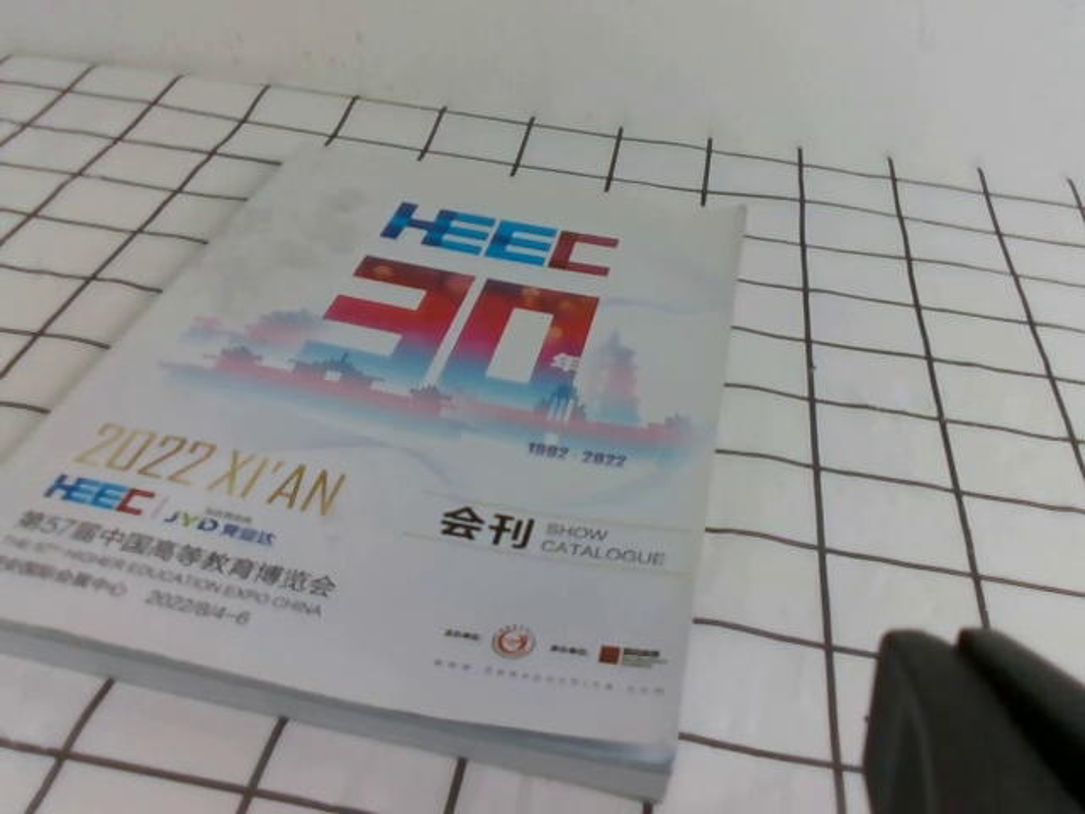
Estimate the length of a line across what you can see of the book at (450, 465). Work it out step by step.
Physical size ≈ 21.6 cm
Edges: (61, 403), (704, 506)
Apparent size = √((704 - 61)² + (506 - 403)²) = 651 px
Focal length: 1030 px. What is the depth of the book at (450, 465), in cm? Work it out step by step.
Depth = focal length × physical size / apparent size = 1030 × 21.6 / 651 = 34.2 cm
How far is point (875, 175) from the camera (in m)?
0.55
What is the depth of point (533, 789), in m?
0.27
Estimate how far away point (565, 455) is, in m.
0.35
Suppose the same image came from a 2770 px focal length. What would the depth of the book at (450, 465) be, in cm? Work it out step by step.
Depth = focal length × physical size / apparent size = 2770 × 21.6 / 651 = 91.9 cm
